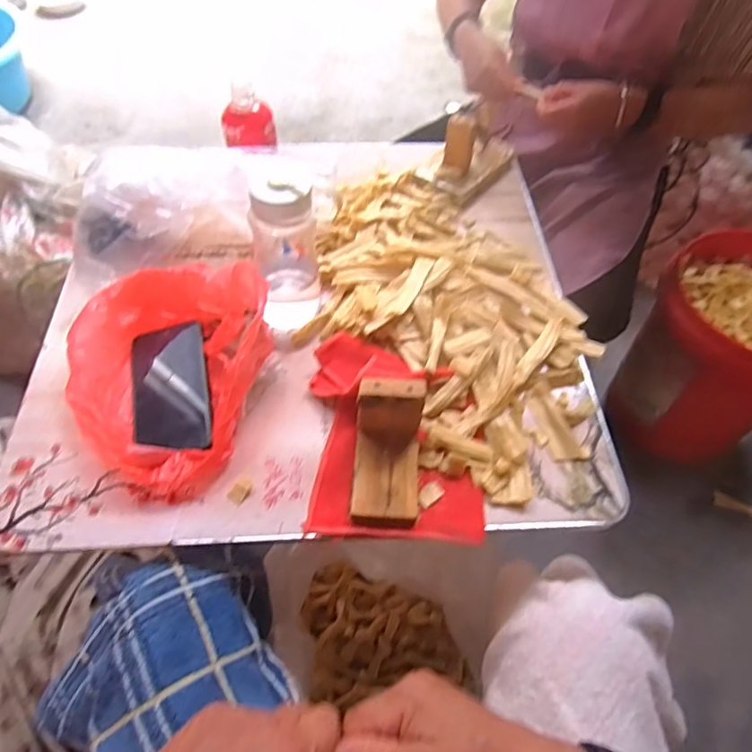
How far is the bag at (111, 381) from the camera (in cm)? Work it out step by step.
Opposite edges: (168, 266), (168, 502)
Physical size across the line of sight: about 24.2 cm
Apparent size = 502 - 266 = 236 px
Focal length: about 550 px
Depth = focal length * physical size / apparent size = 550 * 24.2 / 236 = 56.4 cm
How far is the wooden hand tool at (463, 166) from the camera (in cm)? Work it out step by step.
Opposite edges: (473, 114), (428, 184)
Physical size across the line of sight: about 11.7 cm
Apparent size = sqrt((473 - 428)^2 + (184 - 114)^2) = 83 px
Depth = focal length * physical size / apparent size = 550 * 11.7 / 83 = 77.5 cm
